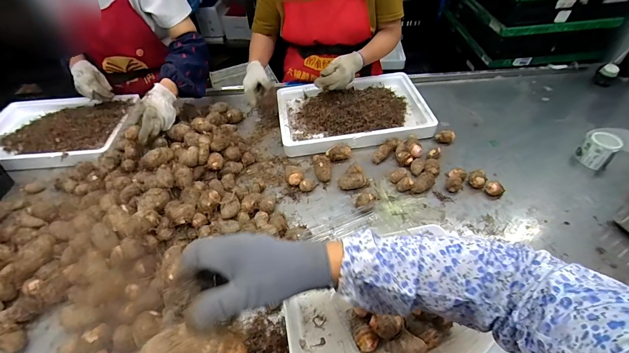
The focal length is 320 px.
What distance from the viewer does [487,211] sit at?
74.8cm

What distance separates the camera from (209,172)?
846mm

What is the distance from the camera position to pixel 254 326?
59.4 centimetres

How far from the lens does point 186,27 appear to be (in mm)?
1001

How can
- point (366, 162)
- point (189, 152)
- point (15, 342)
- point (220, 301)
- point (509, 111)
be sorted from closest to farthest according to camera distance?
point (220, 301)
point (15, 342)
point (189, 152)
point (366, 162)
point (509, 111)

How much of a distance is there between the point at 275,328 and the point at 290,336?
13.7 cm

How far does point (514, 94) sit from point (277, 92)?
0.78 metres

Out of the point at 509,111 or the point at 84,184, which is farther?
the point at 509,111

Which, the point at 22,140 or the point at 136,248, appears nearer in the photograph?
the point at 136,248

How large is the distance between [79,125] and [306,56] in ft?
2.53

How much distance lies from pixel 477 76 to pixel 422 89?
0.617 ft

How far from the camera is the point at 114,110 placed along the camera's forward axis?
106.2cm

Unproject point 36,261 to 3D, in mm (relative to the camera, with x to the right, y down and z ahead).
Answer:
(-561, 171, 644)

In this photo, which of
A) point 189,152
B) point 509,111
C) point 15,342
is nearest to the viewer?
point 15,342

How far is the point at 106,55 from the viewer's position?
1.02 m

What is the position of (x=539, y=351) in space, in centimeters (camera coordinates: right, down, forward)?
(19.2, 14.9, 27.2)

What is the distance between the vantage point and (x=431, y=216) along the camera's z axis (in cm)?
75.3

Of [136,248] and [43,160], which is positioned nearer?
[136,248]

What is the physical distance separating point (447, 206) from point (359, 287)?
528mm

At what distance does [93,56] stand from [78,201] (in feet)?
1.71

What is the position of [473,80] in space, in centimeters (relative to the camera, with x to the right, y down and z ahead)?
(55.0, -33.1, 110.3)

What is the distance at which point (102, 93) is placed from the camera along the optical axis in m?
1.01

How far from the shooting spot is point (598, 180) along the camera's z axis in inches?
29.76
